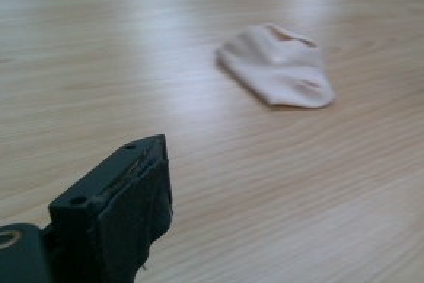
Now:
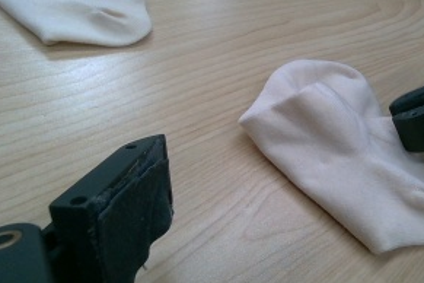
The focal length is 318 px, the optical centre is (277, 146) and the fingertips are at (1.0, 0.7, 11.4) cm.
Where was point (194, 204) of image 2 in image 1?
[388, 236]
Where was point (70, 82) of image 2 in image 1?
[290, 135]
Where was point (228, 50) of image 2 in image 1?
[390, 113]
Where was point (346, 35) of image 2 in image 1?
out of view
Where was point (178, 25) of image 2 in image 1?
[348, 91]
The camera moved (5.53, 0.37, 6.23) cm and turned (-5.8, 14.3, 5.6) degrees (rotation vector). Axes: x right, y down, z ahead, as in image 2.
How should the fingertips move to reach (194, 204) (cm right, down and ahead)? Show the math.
In image 1: (388, 236)
Lens distortion: small
Corrected for the turn = (388, 236) rotated by (5.8, -14.3, -5.6) degrees = (309, 191)
Disparity in x = 309 - 194 = 115 px
Pixels from centre = 309 - 277 = 32 px
Depth = (focal length * move right - pixels from centre * move ahead) / disparity = (318 * 5.53 - 32 * 6.23) / 115 = (1758.54 - 199.36) / 115 = 1559.18 / 115 = 13.6 cm
Right of the camera = (x - centre x) * depth / focal length = (194 - 277) * 13.6 / 318 = -3.5 cm
Down from the camera = (y - centre y) * depth / focal length = (204 - 146) * 13.6 / 318 = 2.5 cm
Offset = (right, down, depth) - fingertips = (-3.5, 2.5, 13.6) - (1.0, 0.7, 11.4) = (-4.5, 1.8, 2.2) cm
Between the fingers? no
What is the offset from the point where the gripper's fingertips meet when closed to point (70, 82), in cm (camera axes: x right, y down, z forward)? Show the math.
In image 1: (290, 135)
Lens distortion: small
Corrected for the turn = (290, 135) rotated by (5.8, -14.3, -5.6) degrees = (207, 105)
Disparity in x = 207 - 70 = 137 px
Pixels from centre = 207 - 277 = -70 px
Depth = (focal length * move right - pixels from centre * move ahead) / disparity = (318 * 5.53 - (-70) * 6.23) / 137 = (1758.54 - (-436.1)) / 137 = 2194.64 / 137 = 16.0 cm
Right of the camera = (x - centre x) * depth / focal length = (70 - 277) * 16.0 / 318 = -10.4 cm
Down from the camera = (y - centre y) * depth / focal length = (82 - 146) * 16.0 / 318 = -3.2 cm
Offset = (right, down, depth) - fingertips = (-10.4, -3.2, 16.0) - (1.0, 0.7, 11.4) = (-11.4, -3.9, 4.6) cm
Between the fingers? no
